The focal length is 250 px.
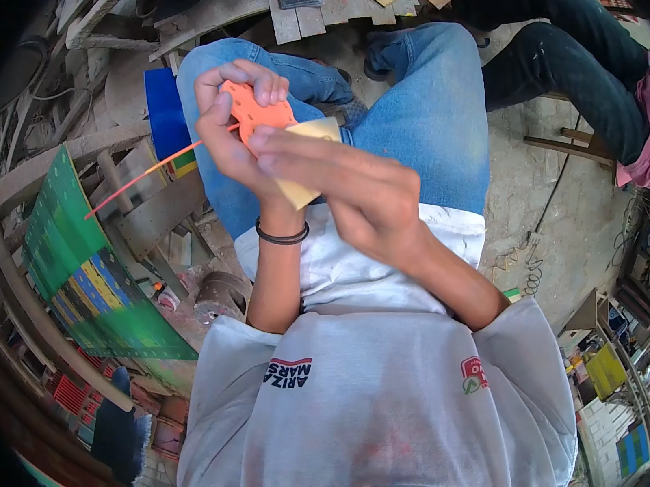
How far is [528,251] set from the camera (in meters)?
0.953

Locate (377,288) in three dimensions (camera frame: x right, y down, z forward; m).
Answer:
(0.059, 0.051, 0.276)

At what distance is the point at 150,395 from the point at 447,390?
11.719ft

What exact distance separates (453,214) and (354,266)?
0.140m

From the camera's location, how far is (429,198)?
275 millimetres

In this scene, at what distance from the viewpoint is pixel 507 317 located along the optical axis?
0.227 m

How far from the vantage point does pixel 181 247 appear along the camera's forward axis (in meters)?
0.531

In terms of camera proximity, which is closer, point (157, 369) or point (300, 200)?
point (300, 200)

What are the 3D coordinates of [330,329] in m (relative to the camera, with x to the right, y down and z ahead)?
(0.005, 0.084, 0.236)

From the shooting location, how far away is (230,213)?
281 millimetres

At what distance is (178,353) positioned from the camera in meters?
0.349

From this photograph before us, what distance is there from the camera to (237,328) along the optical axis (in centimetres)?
26.4

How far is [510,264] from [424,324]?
44.41 inches

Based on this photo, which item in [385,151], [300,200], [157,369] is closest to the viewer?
[300,200]

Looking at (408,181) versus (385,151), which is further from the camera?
(385,151)

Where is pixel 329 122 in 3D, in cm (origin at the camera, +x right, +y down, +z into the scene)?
(0.2, -7.7, 14.6)

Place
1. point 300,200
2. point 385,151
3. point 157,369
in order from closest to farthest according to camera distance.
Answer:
point 300,200 < point 385,151 < point 157,369

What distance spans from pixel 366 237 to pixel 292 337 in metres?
0.144

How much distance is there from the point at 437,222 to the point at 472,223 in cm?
5.6

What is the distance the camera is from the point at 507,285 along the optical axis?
3.503 feet

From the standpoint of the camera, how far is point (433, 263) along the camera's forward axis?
0.665 ft

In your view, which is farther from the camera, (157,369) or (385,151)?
(157,369)

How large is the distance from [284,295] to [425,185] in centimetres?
20.1
